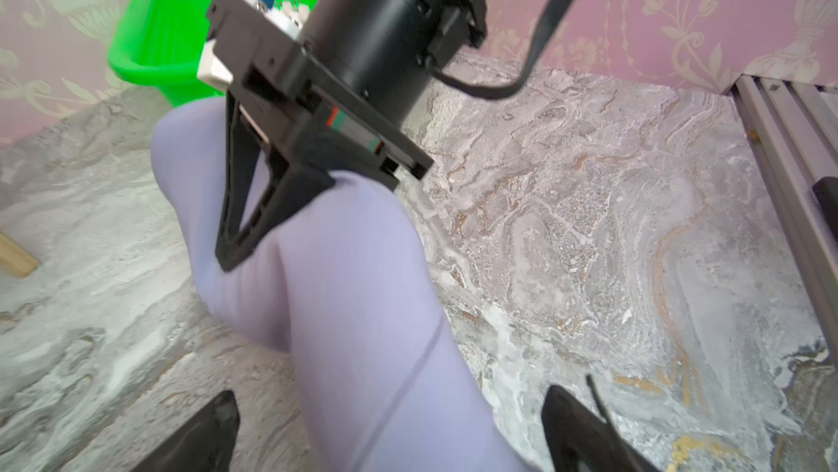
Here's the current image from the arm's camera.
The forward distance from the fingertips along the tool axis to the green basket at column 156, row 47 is 29 cm.
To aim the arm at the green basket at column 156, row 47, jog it 23 cm left and 10 cm up.
